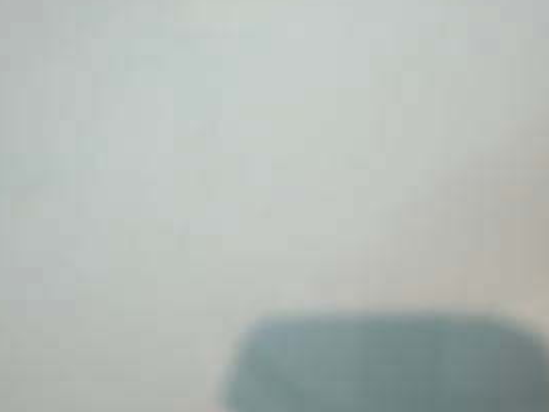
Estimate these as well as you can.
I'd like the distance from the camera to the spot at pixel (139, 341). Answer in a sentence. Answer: In this image, the depth of the spot at pixel (139, 341) is roughly 27.0 cm.
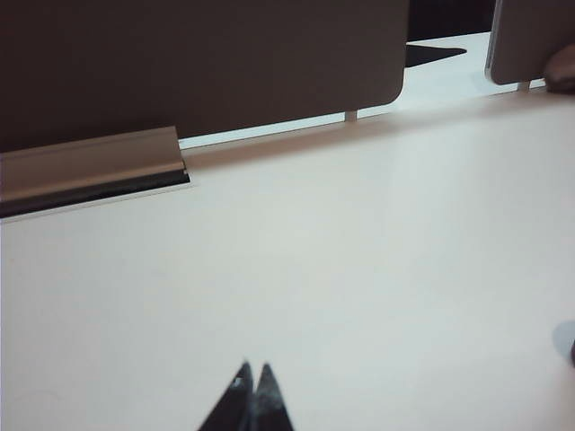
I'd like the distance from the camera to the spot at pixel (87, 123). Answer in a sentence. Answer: In this image, the depth of the spot at pixel (87, 123) is roughly 61.0 cm.
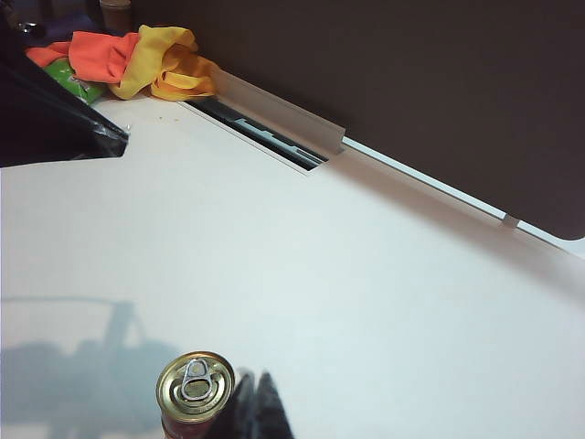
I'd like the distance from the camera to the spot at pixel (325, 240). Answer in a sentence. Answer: In this image, the depth of the spot at pixel (325, 240) is roughly 60.5 cm.
